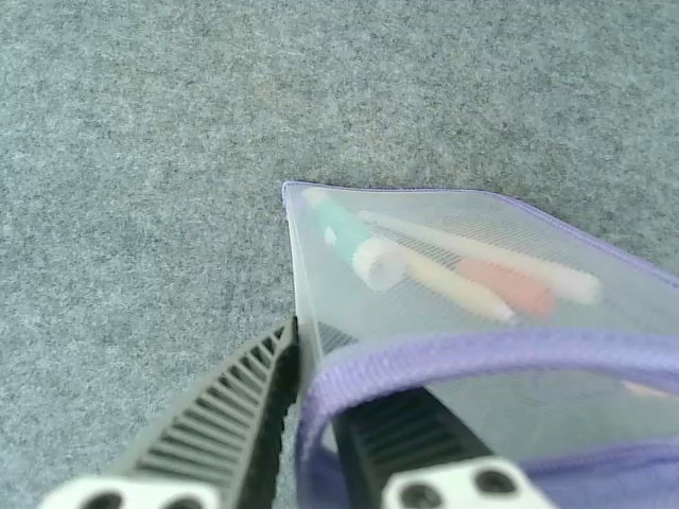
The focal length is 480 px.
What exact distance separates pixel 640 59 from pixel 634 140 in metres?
0.058

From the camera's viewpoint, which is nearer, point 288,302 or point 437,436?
point 437,436

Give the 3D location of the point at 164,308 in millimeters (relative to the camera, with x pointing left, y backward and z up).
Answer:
(99, -276, -31)

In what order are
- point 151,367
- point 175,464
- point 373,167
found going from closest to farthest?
point 175,464
point 151,367
point 373,167

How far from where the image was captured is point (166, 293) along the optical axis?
277 mm

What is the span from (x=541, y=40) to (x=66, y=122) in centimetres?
30.6

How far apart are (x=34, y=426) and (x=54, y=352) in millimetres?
41

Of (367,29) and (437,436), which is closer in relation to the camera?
(437,436)

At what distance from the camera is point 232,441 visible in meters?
0.086

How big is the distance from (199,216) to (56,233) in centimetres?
8.2

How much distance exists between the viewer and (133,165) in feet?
0.950

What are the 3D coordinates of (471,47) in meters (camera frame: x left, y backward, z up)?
(-0.088, -0.314, 0.135)

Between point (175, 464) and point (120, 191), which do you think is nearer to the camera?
point (175, 464)

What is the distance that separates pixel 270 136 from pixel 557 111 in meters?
0.184

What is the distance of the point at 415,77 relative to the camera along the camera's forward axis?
308 mm

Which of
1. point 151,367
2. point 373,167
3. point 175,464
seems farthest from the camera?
point 373,167

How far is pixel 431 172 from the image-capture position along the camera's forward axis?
0.974ft

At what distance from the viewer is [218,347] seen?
273 millimetres

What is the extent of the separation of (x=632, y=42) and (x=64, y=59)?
369 millimetres

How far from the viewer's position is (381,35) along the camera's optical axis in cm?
31.2

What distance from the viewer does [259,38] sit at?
308 millimetres

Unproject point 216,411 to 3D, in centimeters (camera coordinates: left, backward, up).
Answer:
(2.4, -9.5, -3.1)

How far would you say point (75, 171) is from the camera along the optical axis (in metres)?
0.288
